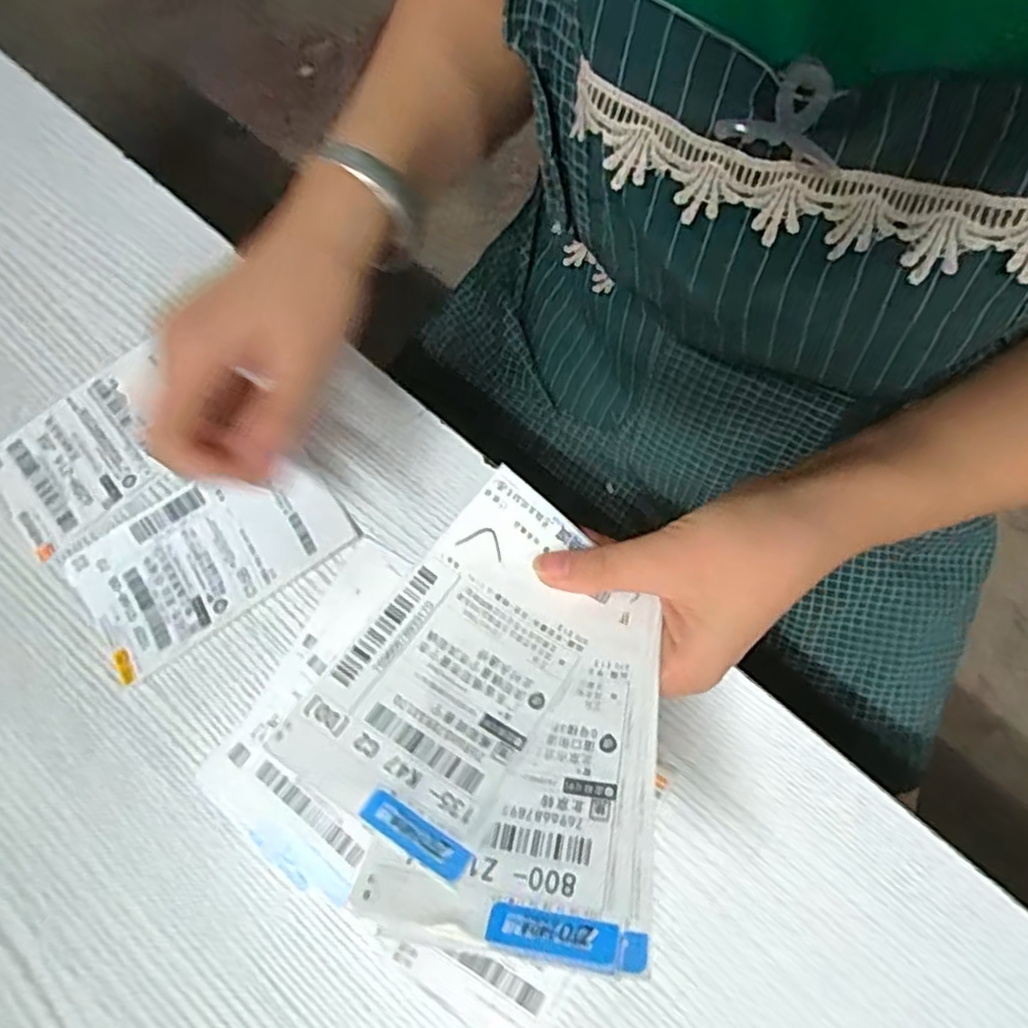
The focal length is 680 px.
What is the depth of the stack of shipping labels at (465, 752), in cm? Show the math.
Edges: (499, 470), (502, 953)
Actual span ~ 16.5 cm
Apparent span = sqrt((502 - 499)**2 + (953 - 470)**2) = 483 px
Distance from the camera = focal length * actual span / apparent span = 680 * 16.5 / 483 = 23.2 cm
